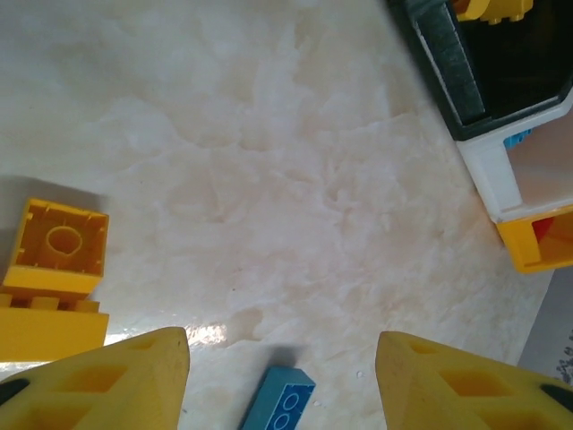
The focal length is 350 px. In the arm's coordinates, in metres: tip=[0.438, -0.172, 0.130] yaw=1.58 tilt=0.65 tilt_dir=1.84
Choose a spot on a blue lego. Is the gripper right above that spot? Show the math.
Blue lego: pixel (278, 404)
Spot straight below the gripper: (153, 231)
Error right in the picture ≈ 0.067 m
Error up in the picture ≈ -0.137 m
Picture right, in the arm's axes = (cos(yaw), sin(yaw)) = (cos(1.58), sin(1.58)) = (-0.009, 1.000)
Picture up, in the arm's axes = (-sin(yaw), cos(yaw)) = (-1.000, -0.009)
Move = error right × picture right + error up × picture up = 0.067 × (-0.009, 1.000) + (-0.137) × (-1.000, -0.009) = (0.136, 0.068) m
New position = tip + move = (0.438, -0.172) + (0.136, 0.068) = (0.574, -0.104) m
Length of the move = √(0.136² + 0.068²) = 0.152 m
Lined up (within 0.02 m)? 0.152 ≥ 0.02, so no
